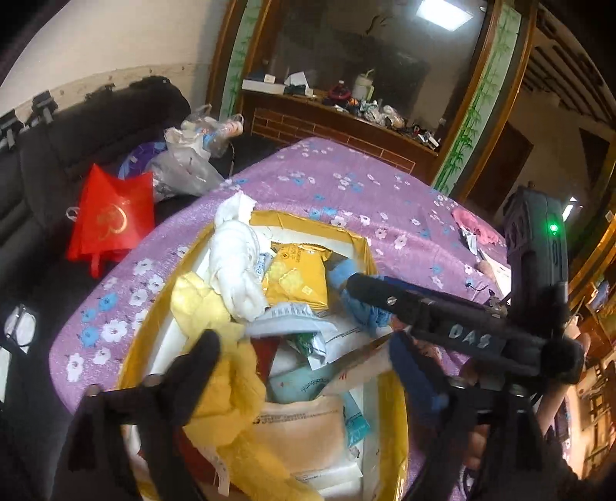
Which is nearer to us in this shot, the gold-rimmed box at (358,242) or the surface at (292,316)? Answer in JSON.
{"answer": "surface at (292,316)"}

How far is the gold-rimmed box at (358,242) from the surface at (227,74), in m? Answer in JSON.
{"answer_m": 1.638}

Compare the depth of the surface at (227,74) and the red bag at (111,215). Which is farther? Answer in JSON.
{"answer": "surface at (227,74)"}

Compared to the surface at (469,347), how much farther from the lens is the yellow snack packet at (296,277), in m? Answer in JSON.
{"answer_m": 0.116}

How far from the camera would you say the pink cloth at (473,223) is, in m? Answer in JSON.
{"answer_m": 0.575}

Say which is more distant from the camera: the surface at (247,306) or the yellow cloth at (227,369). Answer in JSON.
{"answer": "surface at (247,306)"}

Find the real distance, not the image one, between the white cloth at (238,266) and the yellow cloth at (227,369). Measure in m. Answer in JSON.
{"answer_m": 0.085}

